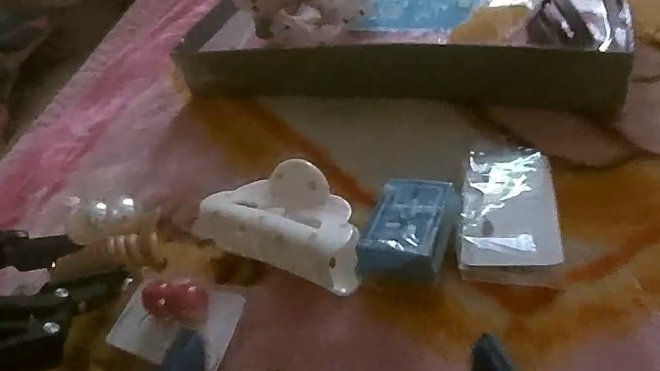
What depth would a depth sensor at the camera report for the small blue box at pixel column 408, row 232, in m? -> 0.167 meters
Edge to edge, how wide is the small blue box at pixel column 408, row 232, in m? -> 0.032 meters
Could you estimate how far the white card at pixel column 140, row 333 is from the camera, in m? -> 0.191 meters
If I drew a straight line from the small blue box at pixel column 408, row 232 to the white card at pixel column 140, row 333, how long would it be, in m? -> 0.126 meters
